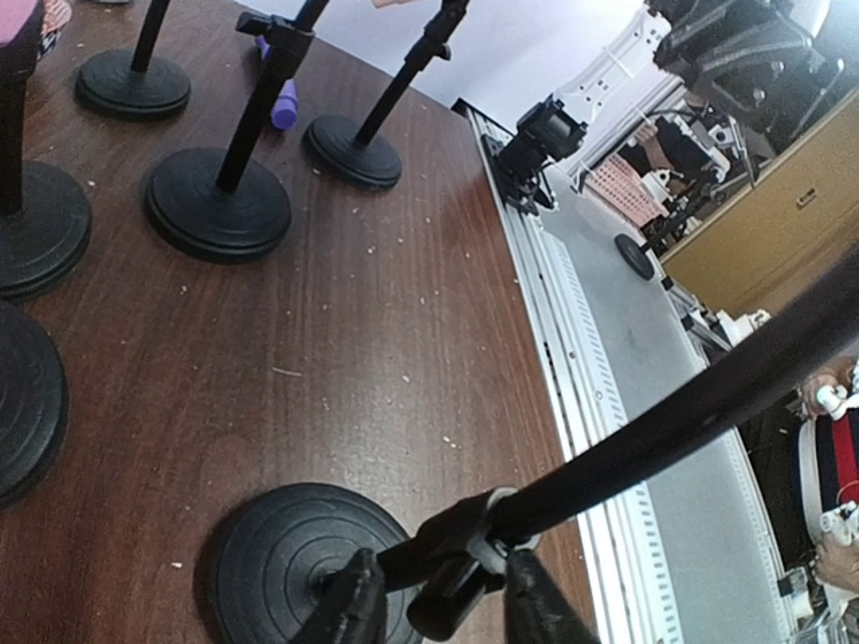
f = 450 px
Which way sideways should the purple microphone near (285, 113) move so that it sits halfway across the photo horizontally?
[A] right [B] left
A
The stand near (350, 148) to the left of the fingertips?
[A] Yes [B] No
A
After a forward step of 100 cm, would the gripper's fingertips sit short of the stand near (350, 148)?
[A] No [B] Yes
A
